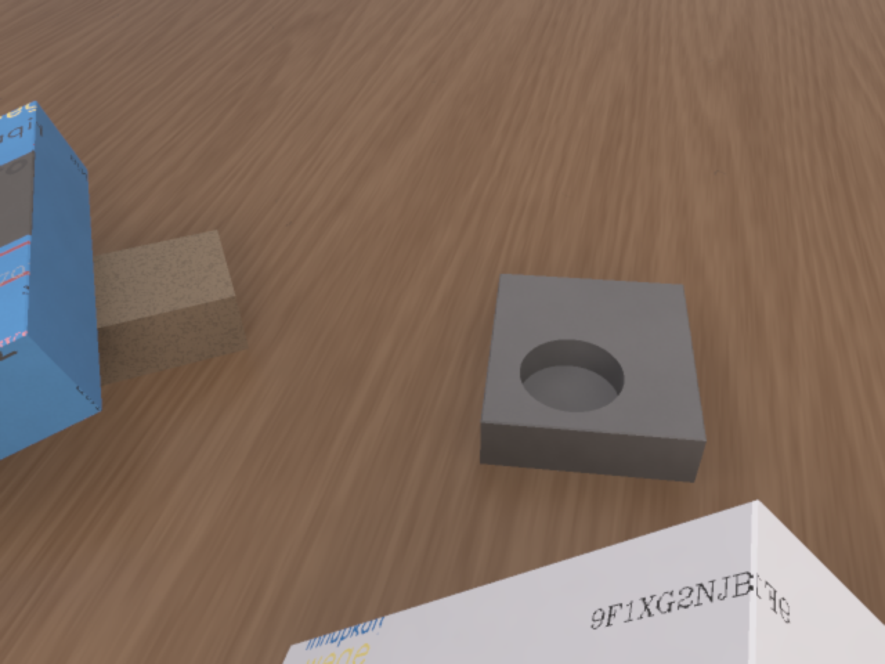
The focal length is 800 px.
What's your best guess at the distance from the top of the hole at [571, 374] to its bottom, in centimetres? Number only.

1.2

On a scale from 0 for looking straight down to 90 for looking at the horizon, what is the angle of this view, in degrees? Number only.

49

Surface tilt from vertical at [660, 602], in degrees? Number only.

44

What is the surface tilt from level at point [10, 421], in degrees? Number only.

90

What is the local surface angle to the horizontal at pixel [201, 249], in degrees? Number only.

0

